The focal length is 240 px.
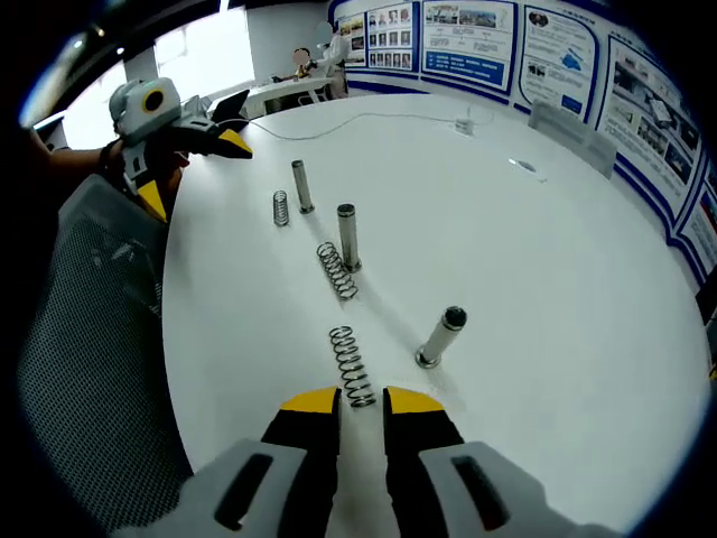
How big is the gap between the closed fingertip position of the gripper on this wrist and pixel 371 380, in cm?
1.1

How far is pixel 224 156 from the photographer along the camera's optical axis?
196 millimetres

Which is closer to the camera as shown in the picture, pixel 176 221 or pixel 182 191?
pixel 176 221

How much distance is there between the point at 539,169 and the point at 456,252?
367 millimetres

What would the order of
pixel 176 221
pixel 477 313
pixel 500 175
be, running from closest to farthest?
pixel 477 313
pixel 176 221
pixel 500 175

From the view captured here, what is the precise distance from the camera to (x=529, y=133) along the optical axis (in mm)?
550

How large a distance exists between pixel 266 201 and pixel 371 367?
224 mm

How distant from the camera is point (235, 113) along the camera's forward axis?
1.641 ft

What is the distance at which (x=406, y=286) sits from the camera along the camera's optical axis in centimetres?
17.9

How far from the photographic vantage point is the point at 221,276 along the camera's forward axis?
189 mm

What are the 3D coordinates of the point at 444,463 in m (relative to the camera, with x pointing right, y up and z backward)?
(0.021, -0.049, -0.045)

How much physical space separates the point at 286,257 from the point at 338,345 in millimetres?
95

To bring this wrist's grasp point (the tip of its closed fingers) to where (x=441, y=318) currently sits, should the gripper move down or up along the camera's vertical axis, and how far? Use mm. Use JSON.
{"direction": "up", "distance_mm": 43}

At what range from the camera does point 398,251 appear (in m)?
0.20

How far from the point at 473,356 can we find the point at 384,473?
0.311ft

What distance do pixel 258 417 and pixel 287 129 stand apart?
0.55 m

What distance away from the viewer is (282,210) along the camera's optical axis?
235 mm

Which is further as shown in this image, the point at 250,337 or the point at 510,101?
the point at 510,101

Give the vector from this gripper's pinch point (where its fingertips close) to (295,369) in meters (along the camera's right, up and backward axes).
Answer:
(-0.048, 0.002, -0.015)

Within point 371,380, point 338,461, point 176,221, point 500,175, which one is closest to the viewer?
point 338,461

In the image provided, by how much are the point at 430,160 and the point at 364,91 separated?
156.82 inches

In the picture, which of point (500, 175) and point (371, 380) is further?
point (500, 175)

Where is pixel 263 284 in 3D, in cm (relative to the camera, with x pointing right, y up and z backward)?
(-8.2, -0.6, -18.3)

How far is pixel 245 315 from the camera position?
0.17m

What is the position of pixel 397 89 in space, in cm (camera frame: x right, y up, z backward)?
(47.3, 259.8, -249.0)

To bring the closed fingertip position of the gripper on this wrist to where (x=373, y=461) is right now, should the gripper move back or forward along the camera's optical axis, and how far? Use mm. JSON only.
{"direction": "back", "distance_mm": 21}

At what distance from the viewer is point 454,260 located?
19.5cm
